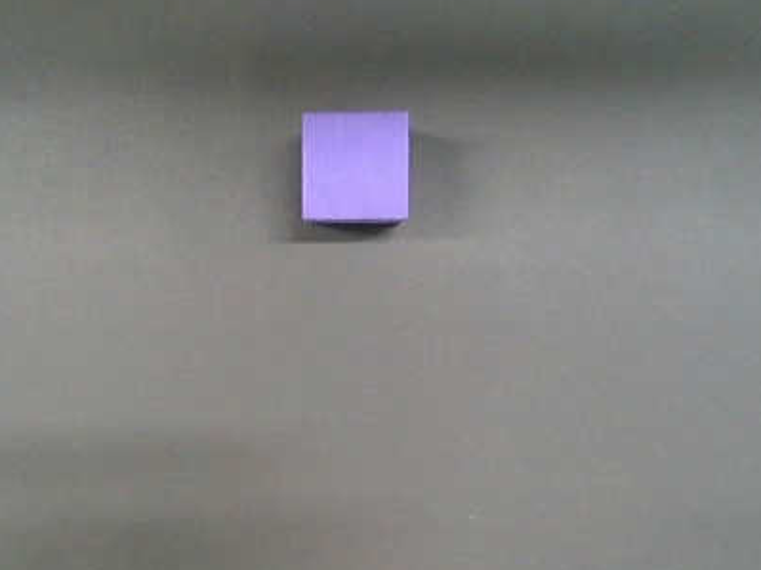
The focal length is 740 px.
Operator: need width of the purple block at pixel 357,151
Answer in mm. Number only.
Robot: 61
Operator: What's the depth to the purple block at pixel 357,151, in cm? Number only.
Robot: 42.7
